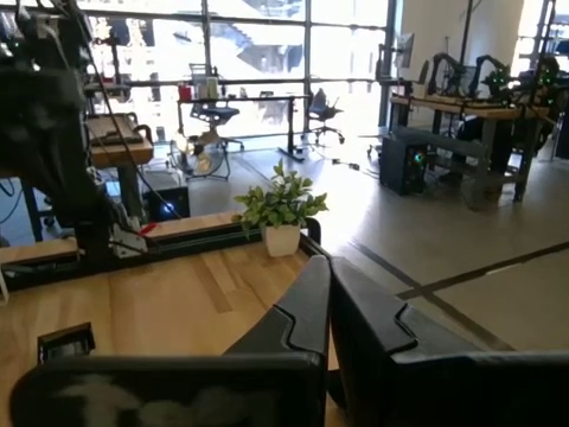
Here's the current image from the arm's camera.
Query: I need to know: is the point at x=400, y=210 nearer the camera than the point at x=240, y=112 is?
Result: Yes
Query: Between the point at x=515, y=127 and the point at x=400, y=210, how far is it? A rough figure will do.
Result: 118 centimeters
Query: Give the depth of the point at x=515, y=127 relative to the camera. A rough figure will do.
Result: 315 centimeters
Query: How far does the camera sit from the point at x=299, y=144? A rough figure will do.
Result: 523 centimeters
